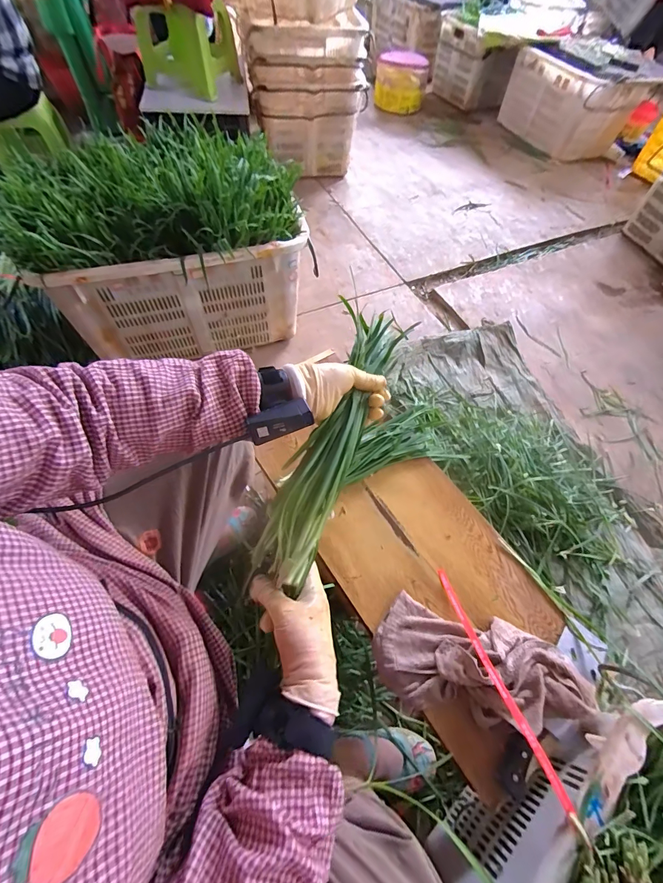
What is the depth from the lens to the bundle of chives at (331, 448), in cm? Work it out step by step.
Opposite edges: (382, 313), (270, 577)
Physical size parallel to the image plane ~ 37.2 cm
Apparent size = sqrt((382 - 270)**2 + (577 - 313)**2) = 287 px
Focal length ~ 360 px
Distance = focal length * physical size / apparent size = 360 * 37.2 / 287 = 46.7 cm
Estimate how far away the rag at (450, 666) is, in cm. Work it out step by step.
Opposite edges: (373, 641), (598, 705)
Physical size parallel to the image plane ~ 36.1 cm
Apparent size = sqrt((598 - 373)**2 + (705 - 641)**2) = 234 px
Distance = focal length * physical size / apparent size = 360 * 36.1 / 234 = 55.5 cm
